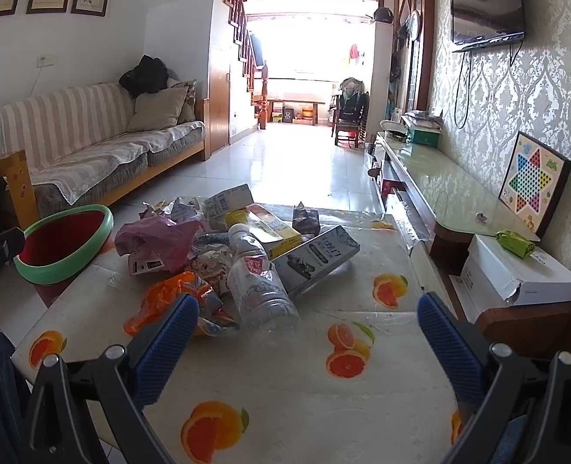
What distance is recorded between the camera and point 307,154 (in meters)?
2.718

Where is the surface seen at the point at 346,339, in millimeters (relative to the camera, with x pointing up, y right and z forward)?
(-125, 68, 285)

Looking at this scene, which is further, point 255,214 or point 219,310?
point 255,214

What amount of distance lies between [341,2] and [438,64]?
8.684 ft

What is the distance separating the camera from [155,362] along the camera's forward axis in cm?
7.5

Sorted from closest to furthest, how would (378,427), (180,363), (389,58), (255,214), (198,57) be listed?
1. (378,427)
2. (180,363)
3. (255,214)
4. (198,57)
5. (389,58)

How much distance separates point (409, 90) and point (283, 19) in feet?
9.165

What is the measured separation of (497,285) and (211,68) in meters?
2.668

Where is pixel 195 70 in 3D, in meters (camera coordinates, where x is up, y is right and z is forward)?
(1.499, -0.881, 2.095)

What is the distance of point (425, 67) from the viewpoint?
5.273ft

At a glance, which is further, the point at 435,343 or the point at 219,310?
the point at 219,310

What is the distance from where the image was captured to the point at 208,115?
2281 millimetres

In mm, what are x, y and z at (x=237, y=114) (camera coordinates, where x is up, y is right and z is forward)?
(1457, -627, 3093)

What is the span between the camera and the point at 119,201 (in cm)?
160.8

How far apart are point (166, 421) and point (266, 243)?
10.37 inches

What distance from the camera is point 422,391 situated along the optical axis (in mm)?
214

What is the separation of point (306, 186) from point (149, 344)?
6.212ft

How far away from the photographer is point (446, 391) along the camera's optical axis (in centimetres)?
20.7

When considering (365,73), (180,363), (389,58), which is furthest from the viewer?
(365,73)

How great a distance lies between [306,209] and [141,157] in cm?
138.5

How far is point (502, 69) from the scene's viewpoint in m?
0.717

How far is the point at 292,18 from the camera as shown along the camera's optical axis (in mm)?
3315

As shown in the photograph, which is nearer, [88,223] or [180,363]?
[180,363]
